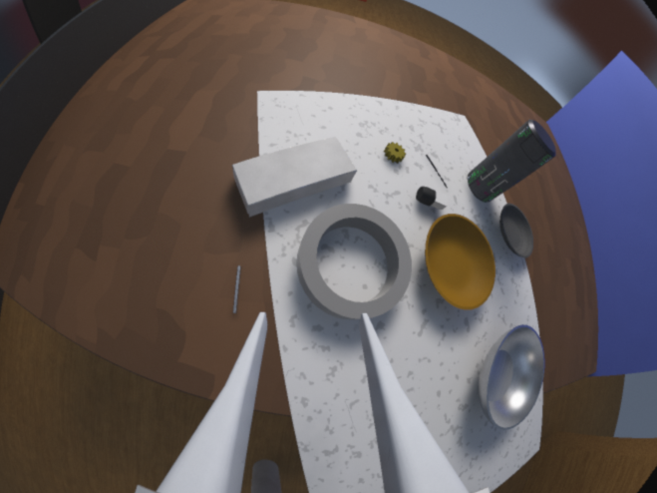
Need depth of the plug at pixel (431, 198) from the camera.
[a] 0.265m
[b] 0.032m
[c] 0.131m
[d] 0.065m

[a] 0.265m

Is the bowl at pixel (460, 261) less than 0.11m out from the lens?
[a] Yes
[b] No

[b] No

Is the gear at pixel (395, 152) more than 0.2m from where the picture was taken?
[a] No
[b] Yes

[b] Yes

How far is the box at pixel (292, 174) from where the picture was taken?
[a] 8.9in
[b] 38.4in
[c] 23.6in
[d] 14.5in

[a] 8.9in

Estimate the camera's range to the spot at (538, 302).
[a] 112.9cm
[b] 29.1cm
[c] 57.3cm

[b] 29.1cm

